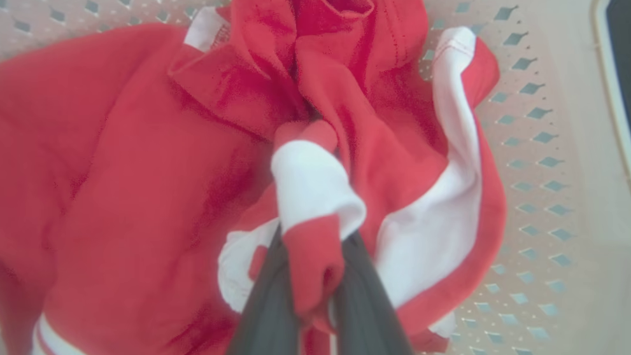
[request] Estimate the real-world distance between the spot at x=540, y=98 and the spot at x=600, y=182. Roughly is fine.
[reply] About 4 cm
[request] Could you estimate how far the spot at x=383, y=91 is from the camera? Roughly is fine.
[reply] About 15 cm
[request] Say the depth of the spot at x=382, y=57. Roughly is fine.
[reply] About 15 cm
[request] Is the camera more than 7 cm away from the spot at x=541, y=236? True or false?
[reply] True
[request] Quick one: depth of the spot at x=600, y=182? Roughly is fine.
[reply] About 12 cm
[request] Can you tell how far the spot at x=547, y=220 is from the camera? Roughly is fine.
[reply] About 14 cm
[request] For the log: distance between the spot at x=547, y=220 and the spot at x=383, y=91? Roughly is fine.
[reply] About 10 cm
